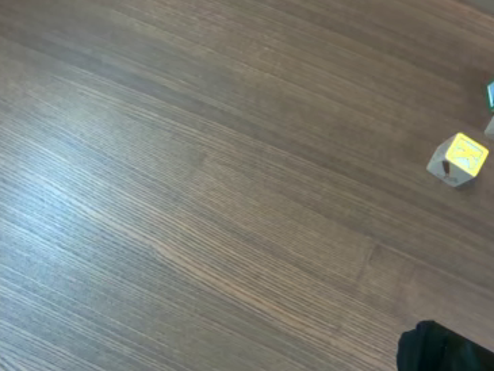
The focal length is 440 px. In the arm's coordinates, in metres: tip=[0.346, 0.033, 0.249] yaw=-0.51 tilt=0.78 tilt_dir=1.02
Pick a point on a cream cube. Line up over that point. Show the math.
Cream cube: pixel (459, 156)
Going straight down, the gripper lands at: (182, 339)
Offset right in the picture ≈ 0.232 m
Offset up in the picture ≈ 0.149 m
Picture right, in the arm's axes = (cos(yaw), sin(yaw)) = (cos(-0.51), sin(-0.51)) = (0.873, -0.488)
Picture up, in the arm's axes = (-sin(yaw), cos(yaw)) = (0.488, 0.873)
Move = offset right * picture right + offset up * picture up = 0.232 * (0.873, -0.488) + 0.149 * (0.488, 0.873) = (0.275, 0.017) m
Target = tip + move = (0.346, 0.033) + (0.275, 0.017) = (0.621, 0.050) m
Length of the move = sqrt(0.275^2 + 0.017^2) = 0.276 m
Lined up already (within 0.02 m)? 0.276 >= 0.02, so no
